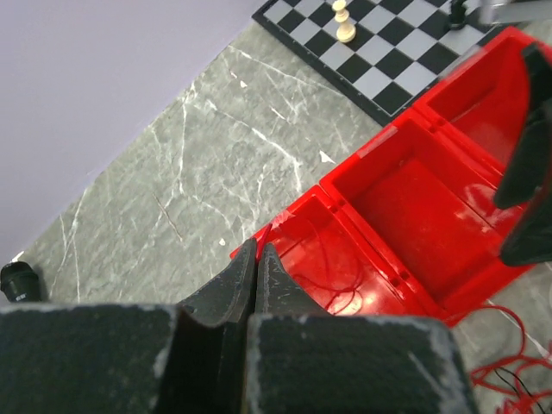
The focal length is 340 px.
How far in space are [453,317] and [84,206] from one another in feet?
1.88

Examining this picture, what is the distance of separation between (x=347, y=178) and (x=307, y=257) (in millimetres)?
110

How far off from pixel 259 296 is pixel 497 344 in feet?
1.09

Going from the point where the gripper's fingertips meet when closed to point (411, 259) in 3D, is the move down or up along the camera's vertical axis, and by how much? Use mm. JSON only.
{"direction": "down", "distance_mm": 36}

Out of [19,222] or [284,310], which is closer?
[284,310]

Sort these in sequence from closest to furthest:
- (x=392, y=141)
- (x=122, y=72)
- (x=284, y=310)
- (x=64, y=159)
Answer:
1. (x=284, y=310)
2. (x=392, y=141)
3. (x=122, y=72)
4. (x=64, y=159)

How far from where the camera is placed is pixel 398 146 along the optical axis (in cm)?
35.6

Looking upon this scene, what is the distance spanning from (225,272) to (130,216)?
0.48m

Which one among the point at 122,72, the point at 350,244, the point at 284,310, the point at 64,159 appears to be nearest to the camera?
the point at 284,310

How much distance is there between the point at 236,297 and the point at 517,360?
13.46 inches

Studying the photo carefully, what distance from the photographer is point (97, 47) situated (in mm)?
460

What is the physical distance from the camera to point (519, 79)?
0.34m

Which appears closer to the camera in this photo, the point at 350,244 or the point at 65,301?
the point at 350,244

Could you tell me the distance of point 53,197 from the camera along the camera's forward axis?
0.57 metres

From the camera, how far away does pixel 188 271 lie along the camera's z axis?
46.3 cm

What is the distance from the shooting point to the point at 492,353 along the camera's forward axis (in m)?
0.32

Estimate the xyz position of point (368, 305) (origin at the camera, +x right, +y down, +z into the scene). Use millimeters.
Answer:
(102, 105, 365)

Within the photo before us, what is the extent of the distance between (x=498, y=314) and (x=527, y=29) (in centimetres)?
33.2

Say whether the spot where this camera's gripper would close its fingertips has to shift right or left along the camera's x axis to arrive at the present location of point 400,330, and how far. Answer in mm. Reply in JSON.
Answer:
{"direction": "right", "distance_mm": 18}

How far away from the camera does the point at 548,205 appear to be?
19.0cm

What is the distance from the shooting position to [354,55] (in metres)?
0.45

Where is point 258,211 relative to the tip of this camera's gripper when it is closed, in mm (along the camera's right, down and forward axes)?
(-16, -14, 303)

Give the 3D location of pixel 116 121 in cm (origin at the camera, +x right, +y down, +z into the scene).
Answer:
(-26.0, -14.4, 54.9)

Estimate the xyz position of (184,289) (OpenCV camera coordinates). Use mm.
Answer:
(-123, 109, 457)

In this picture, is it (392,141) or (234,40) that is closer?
(392,141)

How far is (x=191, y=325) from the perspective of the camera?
4.0 cm

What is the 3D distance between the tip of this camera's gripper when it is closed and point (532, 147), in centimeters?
22.1
